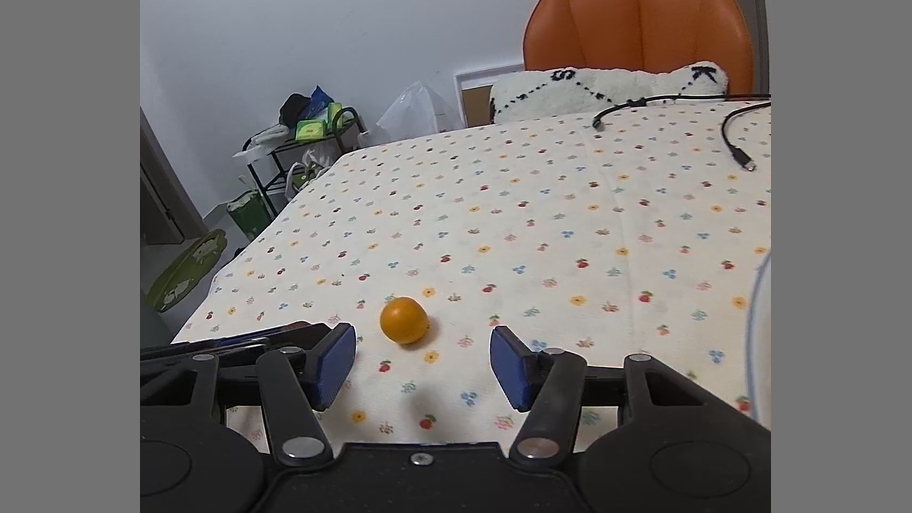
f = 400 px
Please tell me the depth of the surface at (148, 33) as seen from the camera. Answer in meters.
Approx. 1.63 m

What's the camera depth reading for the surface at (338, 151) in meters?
Approx. 1.73 m

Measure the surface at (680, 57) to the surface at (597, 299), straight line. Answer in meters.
Approx. 0.68 m

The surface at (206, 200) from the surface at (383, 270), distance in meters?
Approx. 2.69 m

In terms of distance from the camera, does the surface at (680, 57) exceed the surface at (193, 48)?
No

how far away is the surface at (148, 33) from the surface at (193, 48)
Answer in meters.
Approx. 0.45 m

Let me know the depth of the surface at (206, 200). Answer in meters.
Approx. 2.36 m

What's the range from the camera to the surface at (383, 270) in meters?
Approx. 0.27 m

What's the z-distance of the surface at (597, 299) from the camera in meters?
Approx. 0.20 m

